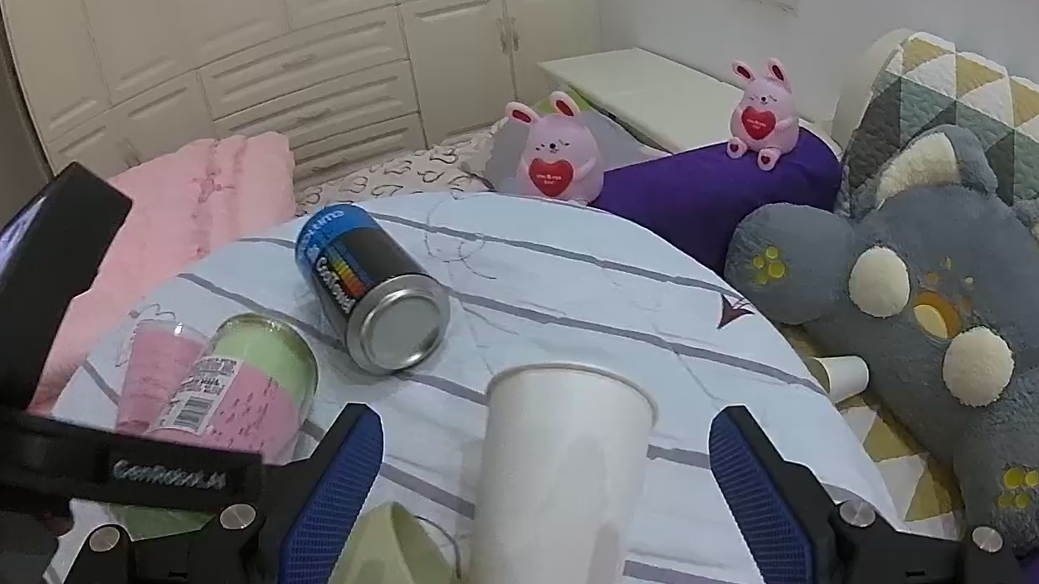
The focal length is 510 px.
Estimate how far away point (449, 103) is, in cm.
188.5
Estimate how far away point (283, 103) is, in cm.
162.2
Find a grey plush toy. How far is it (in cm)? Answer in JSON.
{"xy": [965, 297], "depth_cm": 45.2}
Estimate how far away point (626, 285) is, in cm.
32.0
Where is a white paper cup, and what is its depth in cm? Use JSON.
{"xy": [568, 431], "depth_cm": 17.0}
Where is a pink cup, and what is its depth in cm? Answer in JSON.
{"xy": [163, 353], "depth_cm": 23.4}
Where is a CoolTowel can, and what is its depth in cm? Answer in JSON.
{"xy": [388, 312], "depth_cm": 25.5}
